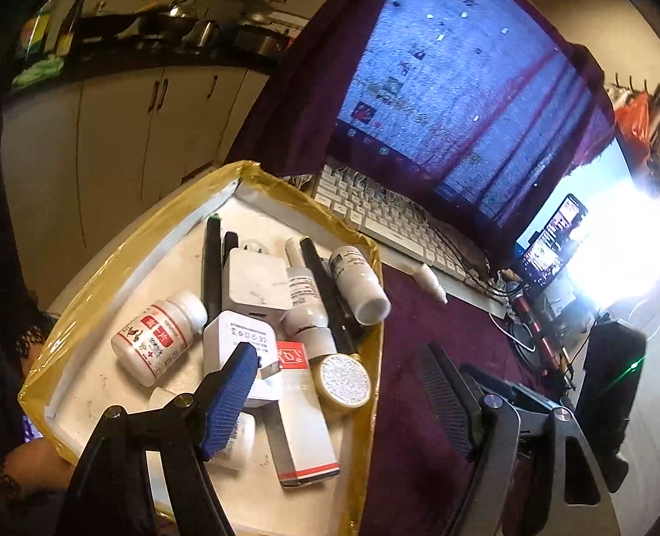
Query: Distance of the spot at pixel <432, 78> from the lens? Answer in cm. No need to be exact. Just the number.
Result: 29
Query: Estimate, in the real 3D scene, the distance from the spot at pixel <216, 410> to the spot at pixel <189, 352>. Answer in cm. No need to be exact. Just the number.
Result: 10
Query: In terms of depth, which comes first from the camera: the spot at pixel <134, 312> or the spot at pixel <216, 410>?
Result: spot at pixel <216, 410>
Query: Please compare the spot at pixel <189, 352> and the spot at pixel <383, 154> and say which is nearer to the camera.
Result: spot at pixel <189, 352>
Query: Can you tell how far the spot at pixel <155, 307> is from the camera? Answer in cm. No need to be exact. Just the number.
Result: 13
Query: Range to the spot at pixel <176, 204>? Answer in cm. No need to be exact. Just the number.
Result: 17
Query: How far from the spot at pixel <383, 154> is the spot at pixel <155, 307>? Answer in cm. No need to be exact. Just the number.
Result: 38
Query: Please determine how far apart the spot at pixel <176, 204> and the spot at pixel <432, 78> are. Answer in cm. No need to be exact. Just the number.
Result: 37
